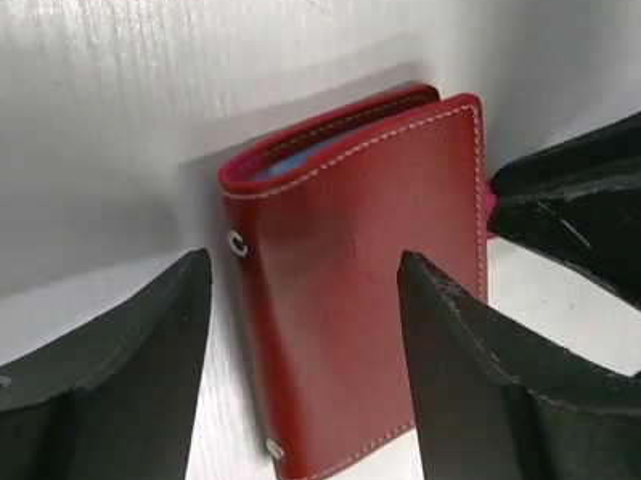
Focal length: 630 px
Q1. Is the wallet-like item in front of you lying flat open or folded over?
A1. Folded over

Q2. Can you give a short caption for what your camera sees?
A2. A red leather-look wallet with pale stitching sits on a light surface between dark gripper fingers.

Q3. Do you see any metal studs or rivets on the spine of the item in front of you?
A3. Yes, there are round metal studs along its spine.

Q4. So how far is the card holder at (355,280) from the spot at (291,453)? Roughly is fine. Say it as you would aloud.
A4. six centimetres

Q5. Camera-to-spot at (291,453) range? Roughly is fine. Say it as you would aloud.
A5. nineteen centimetres

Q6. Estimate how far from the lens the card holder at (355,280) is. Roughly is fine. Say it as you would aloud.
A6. seventeen centimetres

